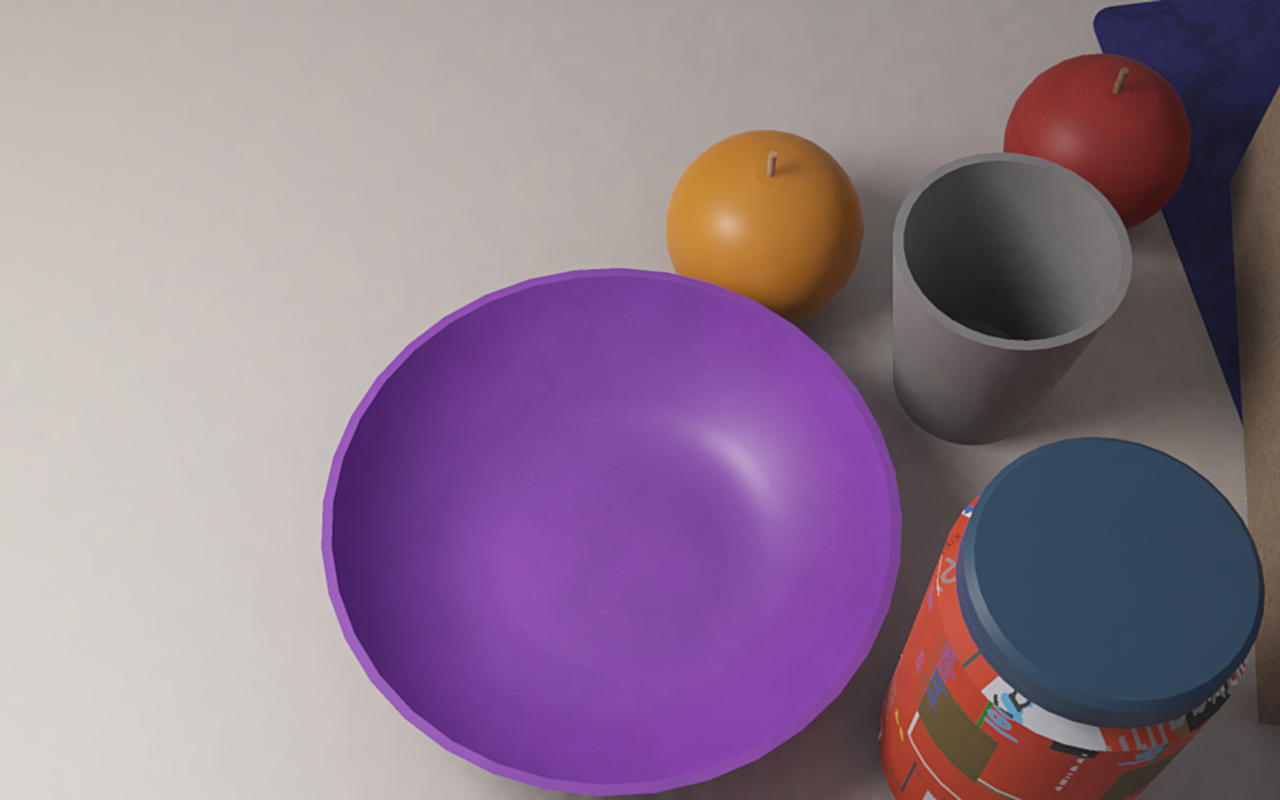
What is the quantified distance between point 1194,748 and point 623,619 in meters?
0.17

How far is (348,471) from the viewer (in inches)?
19.53

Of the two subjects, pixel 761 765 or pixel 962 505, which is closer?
pixel 761 765

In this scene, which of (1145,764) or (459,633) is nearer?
(1145,764)

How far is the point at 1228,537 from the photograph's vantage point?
14.86 inches

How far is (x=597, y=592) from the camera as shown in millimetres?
514

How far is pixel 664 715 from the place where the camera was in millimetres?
489

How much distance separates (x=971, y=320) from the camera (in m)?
0.56

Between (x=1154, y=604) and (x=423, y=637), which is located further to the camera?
(x=423, y=637)

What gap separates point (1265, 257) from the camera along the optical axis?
542mm

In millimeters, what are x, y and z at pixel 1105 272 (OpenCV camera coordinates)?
(138, -38, 497)

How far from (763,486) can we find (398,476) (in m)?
0.11

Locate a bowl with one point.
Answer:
(611, 531)

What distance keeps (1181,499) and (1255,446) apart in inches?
6.47

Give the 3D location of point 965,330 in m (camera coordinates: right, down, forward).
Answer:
(0.092, -0.020, 0.473)

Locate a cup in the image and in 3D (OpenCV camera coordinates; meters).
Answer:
[998,281], at (0.117, -0.039, 0.544)

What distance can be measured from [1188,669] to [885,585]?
12.3 cm

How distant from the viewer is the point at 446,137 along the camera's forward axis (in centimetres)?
60.4

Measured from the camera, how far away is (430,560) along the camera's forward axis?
0.51 metres
